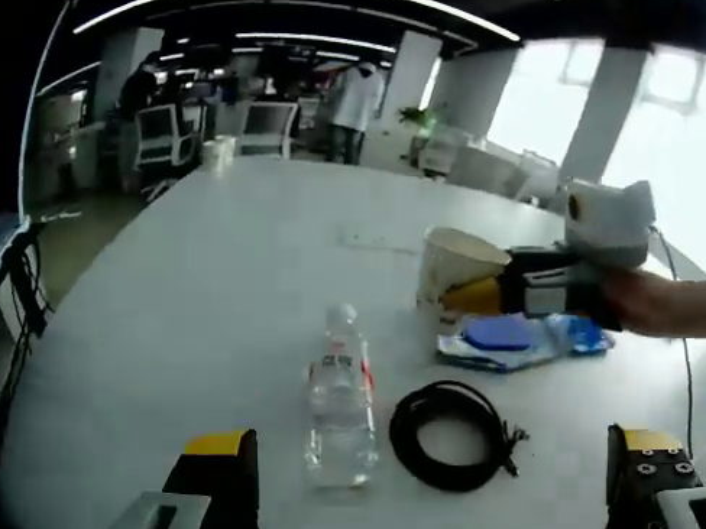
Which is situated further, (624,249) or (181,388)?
(181,388)

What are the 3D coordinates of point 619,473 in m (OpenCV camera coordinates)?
(0.073, 0.060, 0.047)

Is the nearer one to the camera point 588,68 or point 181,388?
point 181,388

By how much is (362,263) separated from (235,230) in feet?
0.78

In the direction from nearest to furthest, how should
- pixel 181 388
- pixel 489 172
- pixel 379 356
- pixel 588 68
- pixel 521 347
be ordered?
pixel 181 388 < pixel 379 356 < pixel 521 347 < pixel 489 172 < pixel 588 68

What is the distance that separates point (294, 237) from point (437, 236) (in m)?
0.31

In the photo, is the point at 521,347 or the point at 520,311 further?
the point at 521,347

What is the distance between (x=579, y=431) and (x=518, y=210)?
95.7 centimetres

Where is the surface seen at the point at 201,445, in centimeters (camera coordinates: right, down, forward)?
(-5.6, 5.8, 8.3)

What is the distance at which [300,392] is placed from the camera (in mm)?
265

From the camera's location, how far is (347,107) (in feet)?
8.12

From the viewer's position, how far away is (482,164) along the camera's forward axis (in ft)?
4.78

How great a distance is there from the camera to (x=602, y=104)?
1.94 metres

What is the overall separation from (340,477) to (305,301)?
0.22m

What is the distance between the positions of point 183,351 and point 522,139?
4.11 metres

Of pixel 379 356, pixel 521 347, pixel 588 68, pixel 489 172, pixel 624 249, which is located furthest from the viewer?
pixel 588 68

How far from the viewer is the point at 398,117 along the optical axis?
11.374 feet

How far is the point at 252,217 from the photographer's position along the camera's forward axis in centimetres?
57.2

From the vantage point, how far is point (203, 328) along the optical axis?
12.36 inches

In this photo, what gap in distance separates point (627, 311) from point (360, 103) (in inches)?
107.36

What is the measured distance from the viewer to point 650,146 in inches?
58.52

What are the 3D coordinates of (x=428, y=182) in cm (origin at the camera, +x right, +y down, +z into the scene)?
(25.8, -29.4, 104.3)

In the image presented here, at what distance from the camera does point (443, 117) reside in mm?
5020
